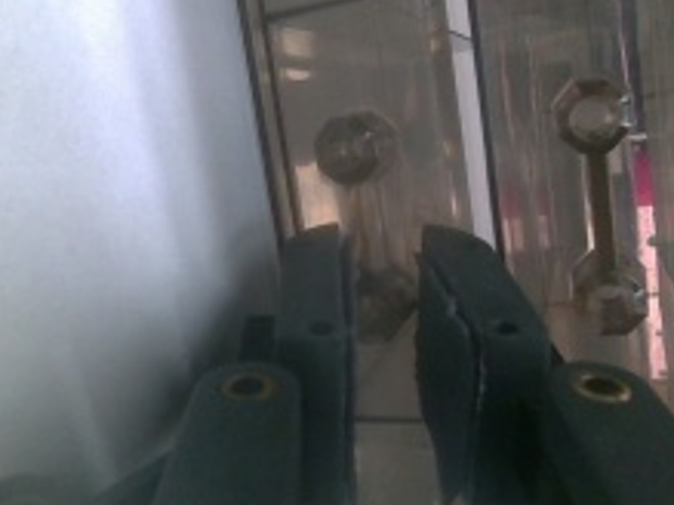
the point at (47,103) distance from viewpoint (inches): 2.8
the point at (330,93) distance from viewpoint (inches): 4.2
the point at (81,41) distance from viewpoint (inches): 3.0
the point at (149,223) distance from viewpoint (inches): 3.3
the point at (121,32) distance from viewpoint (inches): 3.2
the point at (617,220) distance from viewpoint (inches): 3.8
